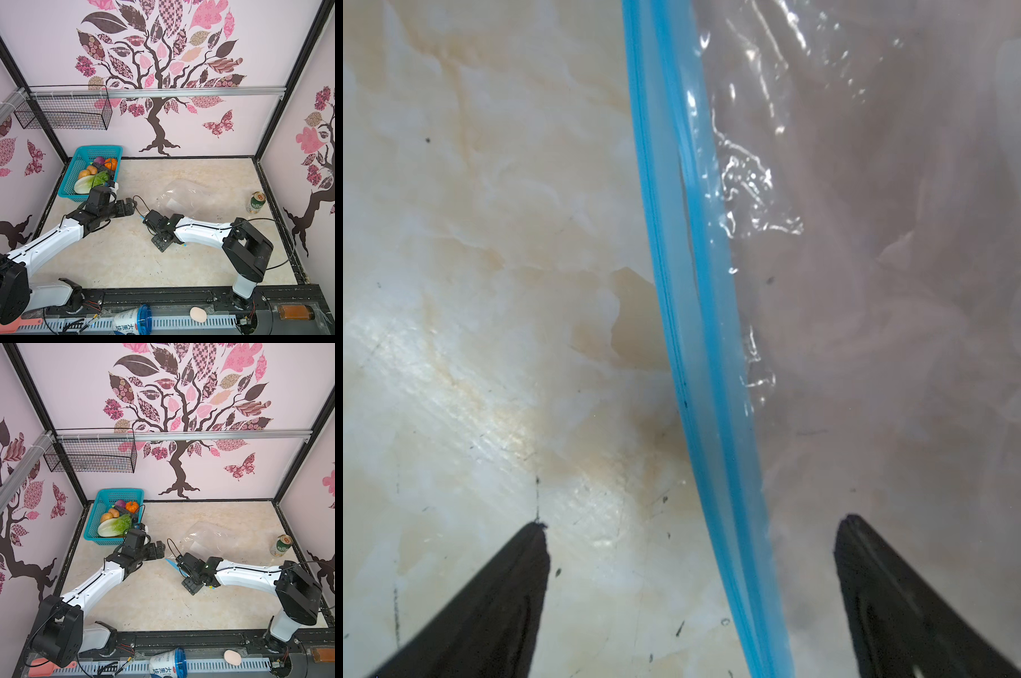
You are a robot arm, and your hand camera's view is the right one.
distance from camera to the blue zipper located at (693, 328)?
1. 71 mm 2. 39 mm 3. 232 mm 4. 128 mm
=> 4
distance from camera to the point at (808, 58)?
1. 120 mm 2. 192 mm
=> 1
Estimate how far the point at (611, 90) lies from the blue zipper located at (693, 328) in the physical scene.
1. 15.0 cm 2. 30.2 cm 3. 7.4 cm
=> 3
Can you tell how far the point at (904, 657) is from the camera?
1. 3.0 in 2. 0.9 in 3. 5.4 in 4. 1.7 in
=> 1
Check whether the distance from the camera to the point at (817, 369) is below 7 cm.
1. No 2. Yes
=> 1
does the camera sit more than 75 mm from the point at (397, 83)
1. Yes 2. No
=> 1
